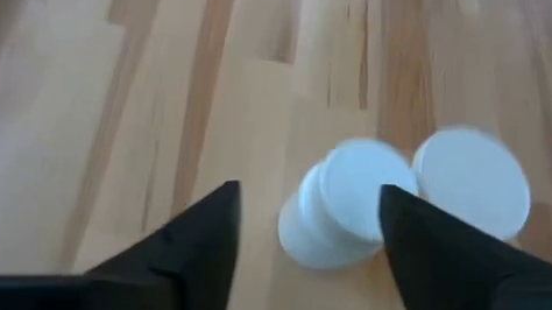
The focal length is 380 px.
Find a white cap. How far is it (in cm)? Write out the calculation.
Pixel: (467, 166)
Opposite edges: (420, 147), (529, 207)
Apparent span = sqrt((529 - 420)^2 + (207 - 147)^2) = 124 px
Physical span: about 4.6 cm
Distance from the camera = focal length * physical span / apparent span = 380 * 4.6 / 124 = 14.1 cm
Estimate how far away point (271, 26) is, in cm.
24.0
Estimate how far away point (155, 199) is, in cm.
18.2
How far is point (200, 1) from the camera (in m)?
0.238
